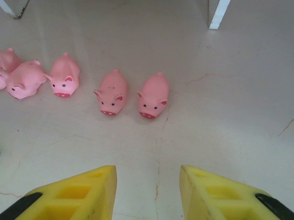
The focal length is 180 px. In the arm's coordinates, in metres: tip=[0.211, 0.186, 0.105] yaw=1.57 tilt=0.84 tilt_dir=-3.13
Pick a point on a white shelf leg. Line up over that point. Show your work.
White shelf leg: pixel (218, 13)
Where the gripper would land: (149, 177)
Offset right in the picture ≈ 0.084 m
Offset up in the picture ≈ 0.187 m
Picture right, in the arm's axes = (cos(yaw), sin(yaw)) = (cos(1.57), sin(1.57)) = (0.001, 1.000)
Picture up, in the arm's axes = (-sin(yaw), cos(yaw)) = (-1.000, 0.001)
Move = offset right * picture right + offset up * picture up = 0.084 * (0.001, 1.000) + 0.187 * (-1.000, 0.001) = (-0.187, 0.084) m
Goal = tip + move = (0.211, 0.186) + (-0.187, 0.084) = (0.024, 0.270) m
Length of the move = sqrt((-0.187)^2 + 0.084^2) = 0.205 m
Lined up before the move (within 0.02 m)? 0.205 >= 0.02, so no
